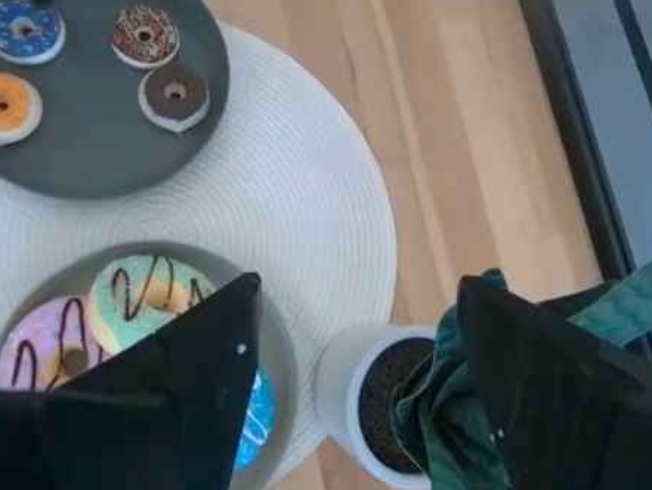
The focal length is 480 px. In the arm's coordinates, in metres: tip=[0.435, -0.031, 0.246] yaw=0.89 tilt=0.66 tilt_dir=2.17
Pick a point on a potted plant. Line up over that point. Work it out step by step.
Potted plant: at (611, 316)
Going straight down, the gripper lands at: (257, 340)
Offset right in the image: about 0.123 m
Offset up in the image: about 0.006 m
Image right, in the arm's axes = (cos(yaw), sin(yaw)) = (cos(0.89), sin(0.89)) = (0.629, 0.777)
Image up, in the arm's axes = (-sin(yaw), cos(yaw)) = (-0.777, 0.629)
Move = offset right * image right + offset up * image up = 0.123 * (0.629, 0.777) + 0.006 * (-0.777, 0.629) = (0.073, 0.099) m
New position = tip + move = (0.435, -0.031) + (0.073, 0.099) = (0.508, 0.068) m
Length of the move = sqrt(0.073^2 + 0.099^2) = 0.123 m
Lined up already (within 0.02 m)? 0.123 >= 0.02, so no
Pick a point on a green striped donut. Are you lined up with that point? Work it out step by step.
Green striped donut: at (144, 293)
Going straight down, the gripper lands at: (257, 340)
Offset right in the image: about -0.072 m
Offset up in the image: about 0.025 m
Image right, in the arm's axes = (cos(yaw), sin(yaw)) = (cos(0.89), sin(0.89)) = (0.629, 0.777)
Image up, in the arm's axes = (-sin(yaw), cos(yaw)) = (-0.777, 0.629)
Move = offset right * image right + offset up * image up = -0.072 * (0.629, 0.777) + 0.025 * (-0.777, 0.629) = (-0.065, -0.040) m
New position = tip + move = (0.435, -0.031) + (-0.065, -0.040) = (0.370, -0.071) m
Length of the move = sqrt((-0.065)^2 + (-0.040)^2) = 0.076 m
Lined up (within 0.02 m)? 0.076 >= 0.02, so no
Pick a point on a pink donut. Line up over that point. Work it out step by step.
Pink donut: at (56, 348)
Going straight down, the gripper lands at: (257, 340)
Offset right in the image: about -0.119 m
Offset up in the image: about -0.007 m
Image right, in the arm's axes = (cos(yaw), sin(yaw)) = (cos(0.89), sin(0.89)) = (0.629, 0.777)
Image up, in the arm's axes = (-sin(yaw), cos(yaw)) = (-0.777, 0.629)
Move = offset right * image right + offset up * image up = -0.119 * (0.629, 0.777) + (-0.007) * (-0.777, 0.629) = (-0.069, -0.097) m
New position = tip + move = (0.435, -0.031) + (-0.069, -0.097) = (0.366, -0.128) m
Length of the move = sqrt((-0.069)^2 + (-0.097)^2) = 0.119 m
Lined up already (within 0.02 m)? 0.119 >= 0.02, so no
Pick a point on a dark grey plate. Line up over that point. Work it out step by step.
Dark grey plate: at (77, 147)
Going straight down, the gripper lands at: (257, 340)
Offset right in the image: about -0.131 m
Offset up in the image: about 0.130 m
Image right, in the arm's axes = (cos(yaw), sin(yaw)) = (cos(0.89), sin(0.89)) = (0.629, 0.777)
Image up, in the arm's axes = (-sin(yaw), cos(yaw)) = (-0.777, 0.629)
Move = offset right * image right + offset up * image up = -0.131 * (0.629, 0.777) + 0.130 * (-0.777, 0.629) = (-0.183, -0.020) m
New position = tip + move = (0.435, -0.031) + (-0.183, -0.020) = (0.252, -0.051) m
Length of the move = sqrt((-0.183)^2 + (-0.020)^2) = 0.184 m
Lined up already (within 0.02 m)? 0.184 >= 0.02, so no
